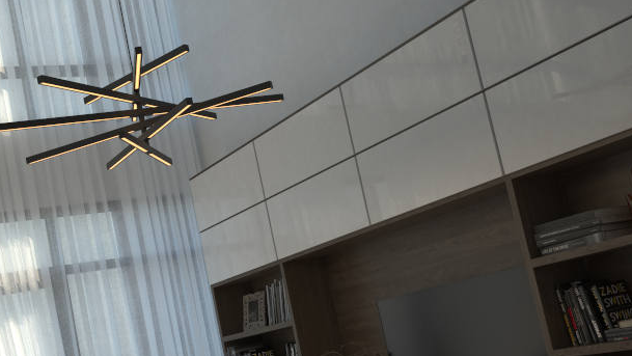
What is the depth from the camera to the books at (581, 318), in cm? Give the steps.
Edges: (571, 286), (589, 343)
Real size parallel to the image plane ≈ 25.6 cm
Size in pixels = √((589 - 571)² + (343 - 286)²) = 60 px
Focal length ≈ 920 px
Distance from the camera = focal length · real size / size in pixels = 920 · 25.6 / 60 = 392.5 cm
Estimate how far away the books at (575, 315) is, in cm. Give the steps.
Edges: (560, 285), (581, 345)
Real size parallel to the image plane ≈ 27.2 cm
Size in pixels = √((581 - 560)² + (345 - 285)²) = 64 px
Distance from the camera = focal length · real size / size in pixels = 920 · 27.2 / 64 = 391.0 cm
